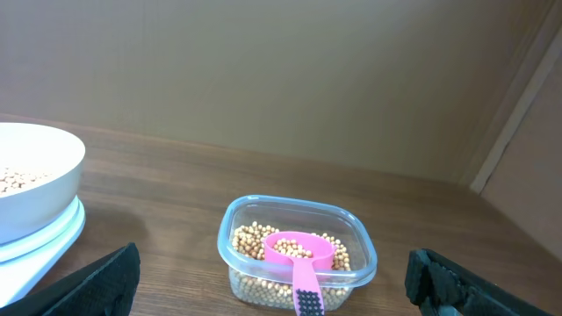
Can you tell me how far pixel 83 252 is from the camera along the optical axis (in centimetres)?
31.2

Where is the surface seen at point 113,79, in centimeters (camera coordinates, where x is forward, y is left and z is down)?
(56.4, 32.8, -15.6)

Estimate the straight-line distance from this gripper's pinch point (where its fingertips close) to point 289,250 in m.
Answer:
0.238

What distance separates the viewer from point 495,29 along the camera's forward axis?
545 mm

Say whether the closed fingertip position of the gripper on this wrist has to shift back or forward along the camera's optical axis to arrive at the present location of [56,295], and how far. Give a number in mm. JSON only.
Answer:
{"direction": "back", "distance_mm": 33}

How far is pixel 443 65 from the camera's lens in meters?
0.571

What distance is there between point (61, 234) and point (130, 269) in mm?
278

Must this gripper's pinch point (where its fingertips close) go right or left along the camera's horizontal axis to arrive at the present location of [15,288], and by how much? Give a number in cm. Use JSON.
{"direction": "left", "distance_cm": 22.6}

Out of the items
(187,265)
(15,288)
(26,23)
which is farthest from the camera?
(26,23)

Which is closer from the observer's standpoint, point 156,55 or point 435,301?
point 435,301

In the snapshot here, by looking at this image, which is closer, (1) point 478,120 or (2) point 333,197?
(2) point 333,197

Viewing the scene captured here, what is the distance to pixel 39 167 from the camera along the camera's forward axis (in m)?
0.340

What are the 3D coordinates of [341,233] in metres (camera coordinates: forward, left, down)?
(0.348, -0.077, 0.093)

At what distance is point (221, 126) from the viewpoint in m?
0.612

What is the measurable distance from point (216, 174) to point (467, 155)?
0.572m

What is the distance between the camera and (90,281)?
0.070 m

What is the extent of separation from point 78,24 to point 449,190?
83.2 centimetres

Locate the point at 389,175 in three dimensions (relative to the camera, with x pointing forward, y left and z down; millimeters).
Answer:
(652, -255, 42)

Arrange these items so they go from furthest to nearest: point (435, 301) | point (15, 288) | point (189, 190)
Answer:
point (189, 190) > point (15, 288) > point (435, 301)

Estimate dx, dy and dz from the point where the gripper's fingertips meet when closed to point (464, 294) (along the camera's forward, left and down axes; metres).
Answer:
(-0.025, -0.047, -0.001)

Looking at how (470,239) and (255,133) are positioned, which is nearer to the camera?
(470,239)

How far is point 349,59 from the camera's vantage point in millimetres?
561

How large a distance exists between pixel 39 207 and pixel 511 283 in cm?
57.6

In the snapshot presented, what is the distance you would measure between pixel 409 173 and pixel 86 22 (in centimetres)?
74.1

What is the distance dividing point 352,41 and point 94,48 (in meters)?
0.495

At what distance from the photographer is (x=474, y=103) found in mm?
605

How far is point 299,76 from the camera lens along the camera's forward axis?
57.2 cm
